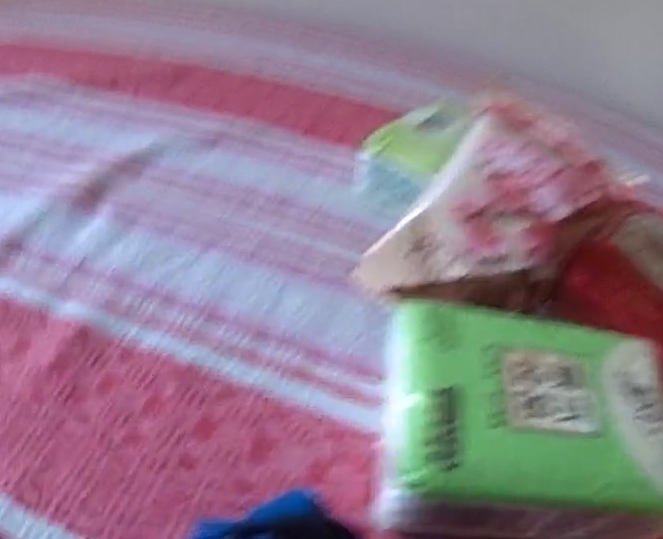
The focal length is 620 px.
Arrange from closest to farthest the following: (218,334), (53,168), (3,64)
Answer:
1. (218,334)
2. (53,168)
3. (3,64)

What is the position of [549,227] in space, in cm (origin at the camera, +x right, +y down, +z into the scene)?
(5.7, -1.2, 15.5)

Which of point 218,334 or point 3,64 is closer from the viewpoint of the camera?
point 218,334

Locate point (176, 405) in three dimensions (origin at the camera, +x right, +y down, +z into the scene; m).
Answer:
(-0.037, 0.032, 0.141)

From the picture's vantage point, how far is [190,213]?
0.649ft

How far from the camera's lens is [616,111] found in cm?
33.4

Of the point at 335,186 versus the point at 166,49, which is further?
the point at 166,49

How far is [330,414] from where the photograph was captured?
14.6cm

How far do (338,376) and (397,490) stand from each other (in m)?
0.05

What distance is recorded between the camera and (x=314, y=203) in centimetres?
21.1

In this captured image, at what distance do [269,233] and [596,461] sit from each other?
121 millimetres

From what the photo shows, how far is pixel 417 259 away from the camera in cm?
16.9

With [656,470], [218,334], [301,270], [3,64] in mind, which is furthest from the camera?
[3,64]

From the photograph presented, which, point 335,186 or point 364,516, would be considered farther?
point 335,186

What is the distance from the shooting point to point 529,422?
118 mm

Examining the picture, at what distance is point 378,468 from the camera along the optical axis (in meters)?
0.14

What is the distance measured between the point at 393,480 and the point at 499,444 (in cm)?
2.2

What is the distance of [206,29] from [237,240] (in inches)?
7.66

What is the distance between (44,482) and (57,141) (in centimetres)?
15.0

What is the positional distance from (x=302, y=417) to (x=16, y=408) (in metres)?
0.07

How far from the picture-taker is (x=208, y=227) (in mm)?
193

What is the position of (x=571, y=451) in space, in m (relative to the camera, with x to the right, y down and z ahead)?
(0.049, 0.035, 0.115)

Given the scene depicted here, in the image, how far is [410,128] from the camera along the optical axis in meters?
0.21
